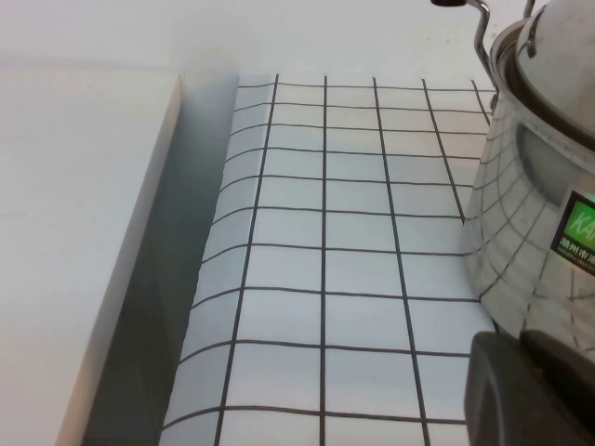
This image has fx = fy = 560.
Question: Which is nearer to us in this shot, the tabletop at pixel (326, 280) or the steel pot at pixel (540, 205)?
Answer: steel pot

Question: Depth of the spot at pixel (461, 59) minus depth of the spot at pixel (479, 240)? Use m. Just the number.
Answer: 0.233

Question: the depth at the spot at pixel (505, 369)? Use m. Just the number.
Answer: 0.092

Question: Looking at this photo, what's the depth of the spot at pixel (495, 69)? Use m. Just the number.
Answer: 0.292

